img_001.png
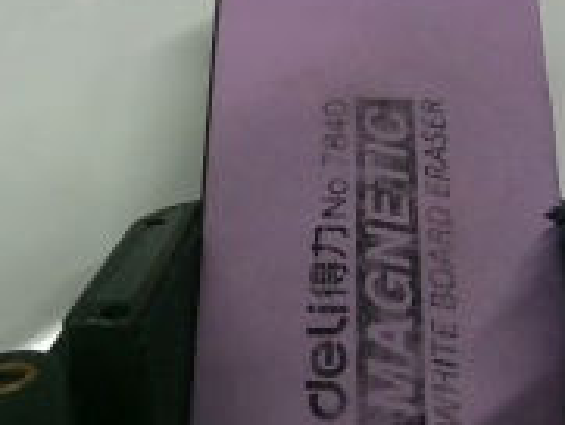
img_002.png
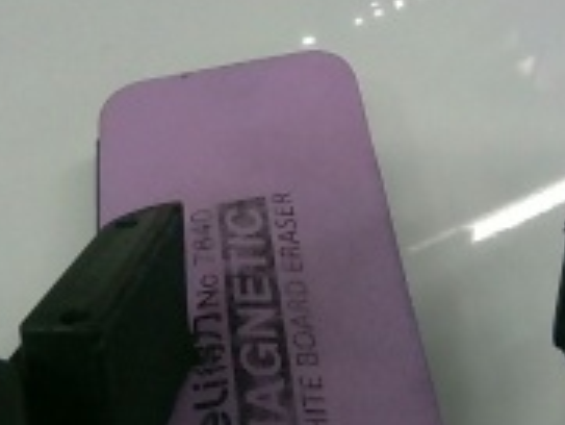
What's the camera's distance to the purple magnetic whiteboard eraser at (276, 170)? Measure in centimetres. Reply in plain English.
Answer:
Looks like 9.0 cm.
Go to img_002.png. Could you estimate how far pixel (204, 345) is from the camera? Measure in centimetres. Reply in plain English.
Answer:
That's 8.1 cm.
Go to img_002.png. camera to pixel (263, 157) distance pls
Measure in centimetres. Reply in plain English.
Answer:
The camera is 9.1 cm from pixel (263, 157).
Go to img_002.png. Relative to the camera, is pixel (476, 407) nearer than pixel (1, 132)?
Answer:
Yes.
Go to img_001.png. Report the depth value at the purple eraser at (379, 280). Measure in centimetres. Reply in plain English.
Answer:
Approximately 8.4 cm.
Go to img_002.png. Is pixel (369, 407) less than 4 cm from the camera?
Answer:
No.
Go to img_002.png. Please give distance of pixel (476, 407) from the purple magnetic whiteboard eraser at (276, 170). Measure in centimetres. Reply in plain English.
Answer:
Close to 6.5 cm.
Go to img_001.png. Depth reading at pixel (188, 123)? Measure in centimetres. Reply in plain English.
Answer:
Close to 13.4 cm.
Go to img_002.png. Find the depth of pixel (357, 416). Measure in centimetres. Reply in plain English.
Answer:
Pixel (357, 416) sits about 7.5 cm away.
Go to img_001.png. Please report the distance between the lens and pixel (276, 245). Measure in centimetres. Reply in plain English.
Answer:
Roughly 8.5 cm.
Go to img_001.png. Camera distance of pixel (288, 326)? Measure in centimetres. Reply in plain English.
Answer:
I'd estimate 8.2 cm.
